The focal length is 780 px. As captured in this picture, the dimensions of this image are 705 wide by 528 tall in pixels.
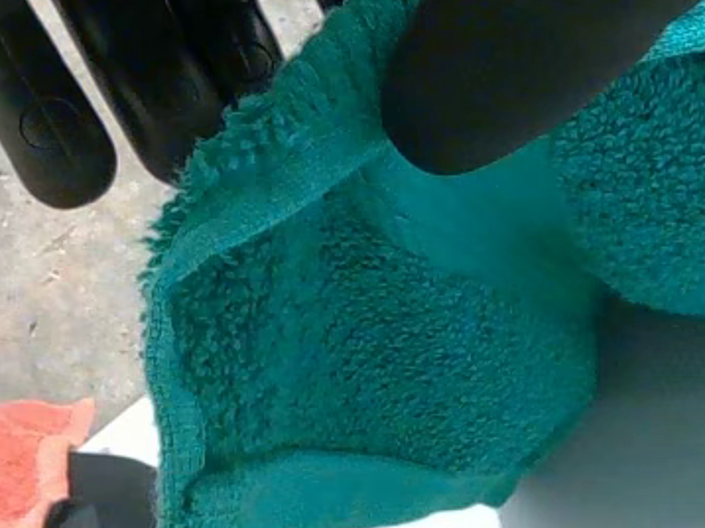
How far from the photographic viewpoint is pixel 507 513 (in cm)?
28.6

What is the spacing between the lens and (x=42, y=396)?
1.939 feet

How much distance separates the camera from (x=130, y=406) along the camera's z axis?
0.623 metres

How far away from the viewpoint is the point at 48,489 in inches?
13.58

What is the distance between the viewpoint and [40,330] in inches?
23.10

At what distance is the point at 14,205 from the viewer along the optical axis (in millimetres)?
571

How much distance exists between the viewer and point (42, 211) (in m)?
0.580

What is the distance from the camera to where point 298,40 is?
67.1cm

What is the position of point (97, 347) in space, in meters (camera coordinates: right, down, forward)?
(-0.204, 0.067, 0.608)

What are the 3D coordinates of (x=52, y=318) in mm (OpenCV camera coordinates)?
(-235, 43, 590)

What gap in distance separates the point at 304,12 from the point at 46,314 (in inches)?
13.32

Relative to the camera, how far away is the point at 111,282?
609 mm

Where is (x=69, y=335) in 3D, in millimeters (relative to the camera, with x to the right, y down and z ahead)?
(-223, 57, 597)
